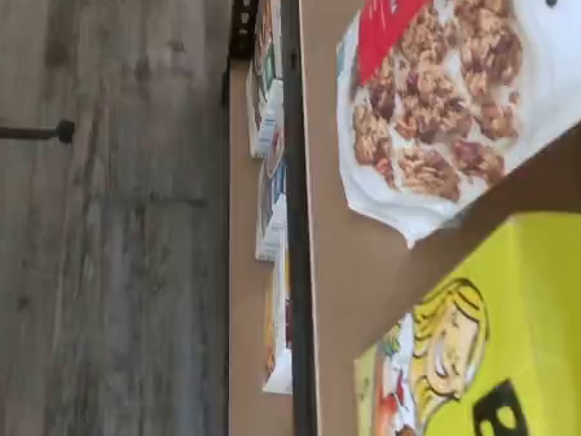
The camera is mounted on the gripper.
What's the distance between point x=57, y=181 and point x=245, y=31? Answer in centimeters. Leave out the unit.
34.8
Where along the depth axis is point x=65, y=174, counting from the camera? Answer in centimeters. Leave out the unit.
114.9
Could you tell me how far apart point x=166, y=412 and point x=368, y=197 really are? Answer in centimeters. Leave out the unit.
74.7
Give the depth of point x=166, y=412 relative to the camera. Answer in centimeters. Leave out the unit.
101.9
Order point x=368, y=197 and point x=245, y=31 by distance to the camera: which is closest?
point x=368, y=197
So how far away from us is point x=120, y=414 in this picture? Answer in centimeters. Leave out the unit.
101.1
